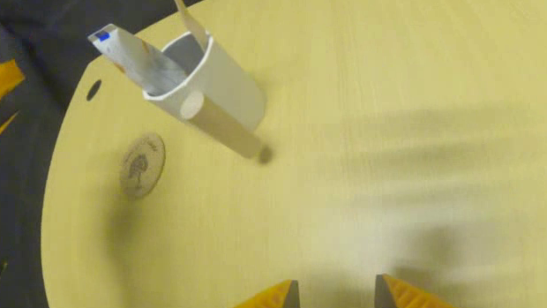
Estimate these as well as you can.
From the camera's viewpoint, the closer of the small round coaster @ (142, 165) and the wooden desktop @ (449, 92) is the wooden desktop.
Of point (415, 86) and point (400, 231), the one nearer the lens is point (400, 231).
Measured point to point, the small round coaster @ (142, 165) and the wooden desktop @ (449, 92) are 0.341 meters apart.
Comparing point (368, 252) and point (375, 16), the more distant object is point (375, 16).
From where the picture was taken, point (444, 118) is about 0.196 meters away.
Point (136, 274) sits 0.268 meters from the camera.
In this image, the depth of point (440, 293) is roughly 0.149 meters.
